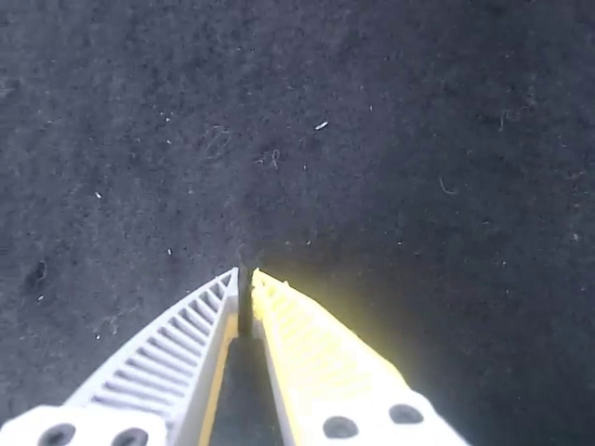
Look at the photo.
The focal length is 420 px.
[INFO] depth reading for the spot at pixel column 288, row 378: 8.5 cm
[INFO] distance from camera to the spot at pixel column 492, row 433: 13.0 cm
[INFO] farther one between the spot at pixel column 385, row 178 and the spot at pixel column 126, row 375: the spot at pixel column 385, row 178
